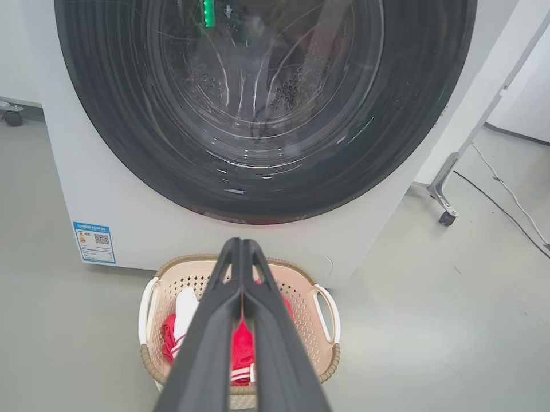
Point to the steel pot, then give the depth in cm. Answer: This photo doesn't show any steel pot.
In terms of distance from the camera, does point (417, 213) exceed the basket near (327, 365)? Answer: Yep
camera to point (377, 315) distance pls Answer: 63.7 cm
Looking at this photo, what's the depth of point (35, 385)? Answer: 35.5 cm
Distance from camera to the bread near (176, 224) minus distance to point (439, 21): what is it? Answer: This photo doesn't show any bread.
